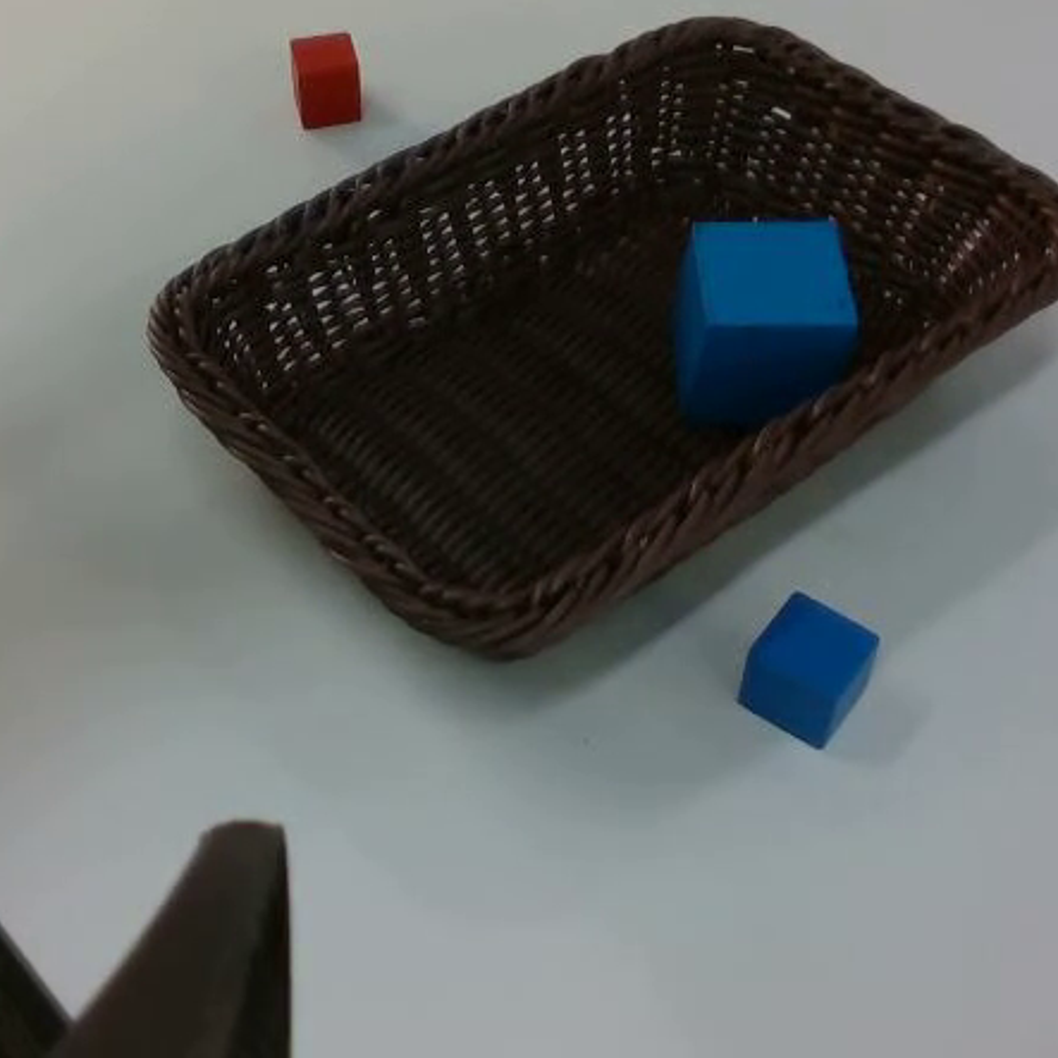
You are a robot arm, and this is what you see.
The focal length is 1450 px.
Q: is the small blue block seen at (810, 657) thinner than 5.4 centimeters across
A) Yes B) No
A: A) Yes
